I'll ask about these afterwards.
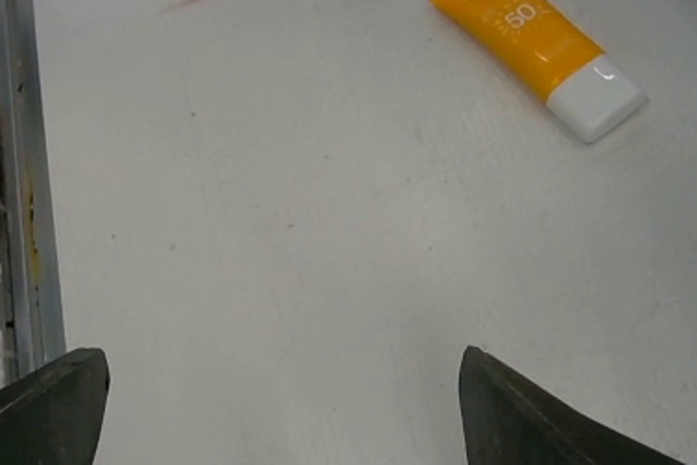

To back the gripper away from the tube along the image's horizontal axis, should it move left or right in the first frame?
Left.

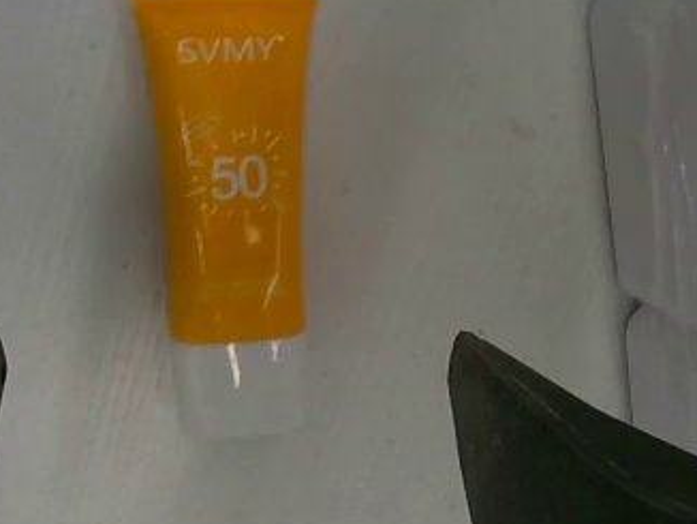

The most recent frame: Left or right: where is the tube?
Left.

